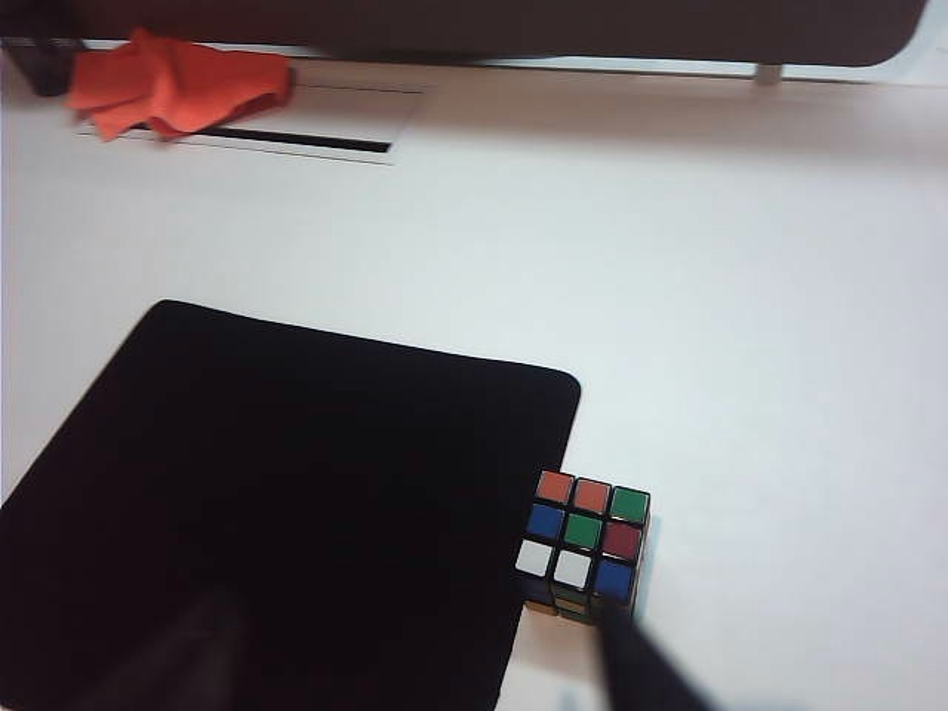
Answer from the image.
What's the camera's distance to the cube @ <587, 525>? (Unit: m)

0.334 m or so.

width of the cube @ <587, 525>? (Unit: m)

0.056 m or so.

